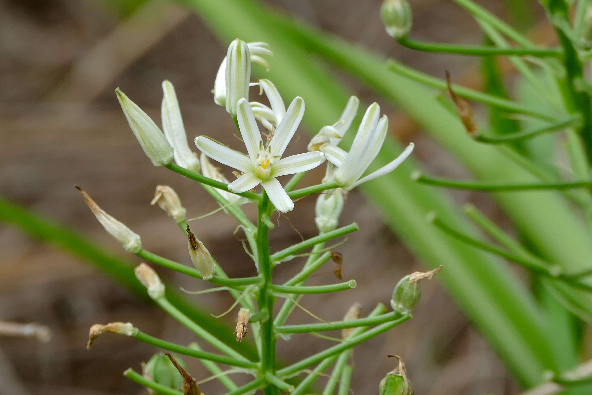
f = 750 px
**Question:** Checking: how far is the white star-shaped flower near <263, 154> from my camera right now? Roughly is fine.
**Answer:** about 12 cm

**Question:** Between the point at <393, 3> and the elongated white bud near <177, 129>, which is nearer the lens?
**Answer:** the elongated white bud near <177, 129>

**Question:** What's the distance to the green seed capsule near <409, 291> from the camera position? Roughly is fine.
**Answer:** about 12 cm

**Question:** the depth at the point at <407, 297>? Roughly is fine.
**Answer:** about 12 cm

